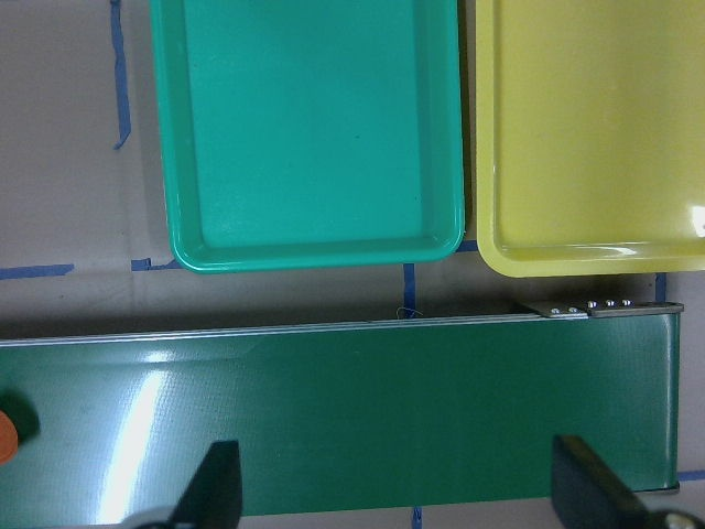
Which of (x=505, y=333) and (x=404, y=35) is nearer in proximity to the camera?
(x=505, y=333)

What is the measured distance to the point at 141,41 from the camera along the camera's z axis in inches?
17.24

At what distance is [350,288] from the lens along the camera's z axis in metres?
0.467

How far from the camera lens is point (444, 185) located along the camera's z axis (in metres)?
0.445

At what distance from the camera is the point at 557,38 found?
0.448m

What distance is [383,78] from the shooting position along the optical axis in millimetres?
447

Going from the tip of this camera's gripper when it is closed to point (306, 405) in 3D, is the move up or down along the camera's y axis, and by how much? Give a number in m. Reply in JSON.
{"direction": "down", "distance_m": 0.053}

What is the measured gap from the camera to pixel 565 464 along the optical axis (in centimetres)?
13.4

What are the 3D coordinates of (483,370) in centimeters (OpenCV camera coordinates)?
(10.2, 8.4, 40.7)

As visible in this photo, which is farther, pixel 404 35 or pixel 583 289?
pixel 583 289

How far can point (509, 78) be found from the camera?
450mm

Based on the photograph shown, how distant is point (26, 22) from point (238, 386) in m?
0.357

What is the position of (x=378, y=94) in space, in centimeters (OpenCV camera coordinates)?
(2.1, -14.9, 44.8)

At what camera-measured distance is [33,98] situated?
440 millimetres

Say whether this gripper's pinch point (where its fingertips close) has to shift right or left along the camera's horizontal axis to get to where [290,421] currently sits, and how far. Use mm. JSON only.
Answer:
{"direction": "left", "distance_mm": 63}

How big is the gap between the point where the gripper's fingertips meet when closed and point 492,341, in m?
0.263

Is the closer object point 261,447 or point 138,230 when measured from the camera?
point 261,447

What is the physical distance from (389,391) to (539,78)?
11.83 inches

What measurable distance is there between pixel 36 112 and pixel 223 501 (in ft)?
1.444

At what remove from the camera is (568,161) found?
0.461 metres

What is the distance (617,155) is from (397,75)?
21.1cm

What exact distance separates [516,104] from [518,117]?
12 millimetres

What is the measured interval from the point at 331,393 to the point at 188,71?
0.298 m

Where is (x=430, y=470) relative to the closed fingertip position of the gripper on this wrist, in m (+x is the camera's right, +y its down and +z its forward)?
(0.049, 0.108, 0.253)

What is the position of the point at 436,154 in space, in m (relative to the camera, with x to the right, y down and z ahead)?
(0.072, -0.096, 0.448)
